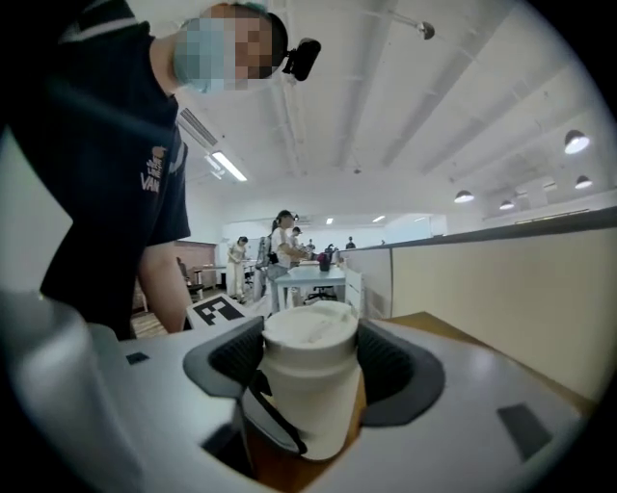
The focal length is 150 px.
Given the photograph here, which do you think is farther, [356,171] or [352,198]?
[352,198]

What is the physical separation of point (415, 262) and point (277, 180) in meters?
4.452

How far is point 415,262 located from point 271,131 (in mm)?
3322

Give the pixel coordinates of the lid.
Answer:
[310, 332]

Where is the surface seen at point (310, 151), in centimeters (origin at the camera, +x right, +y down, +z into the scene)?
(-0.4, -238.6, 323.4)

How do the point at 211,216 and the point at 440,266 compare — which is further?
the point at 211,216

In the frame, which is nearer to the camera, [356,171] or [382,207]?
[356,171]

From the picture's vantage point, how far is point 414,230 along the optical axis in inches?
175.73

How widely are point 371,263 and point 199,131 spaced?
9.199 feet

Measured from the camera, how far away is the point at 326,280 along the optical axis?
1.263 m

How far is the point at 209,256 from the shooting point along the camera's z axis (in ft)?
13.238

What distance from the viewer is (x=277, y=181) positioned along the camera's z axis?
163.81 inches

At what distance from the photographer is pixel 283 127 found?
227.6 centimetres

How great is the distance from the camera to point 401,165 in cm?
365.8

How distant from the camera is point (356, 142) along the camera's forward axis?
9.497ft

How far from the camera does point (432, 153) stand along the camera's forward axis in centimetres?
289.7

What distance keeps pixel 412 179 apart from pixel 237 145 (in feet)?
16.161

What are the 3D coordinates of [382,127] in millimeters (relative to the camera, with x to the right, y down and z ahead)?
(1544, -2608, 2440)
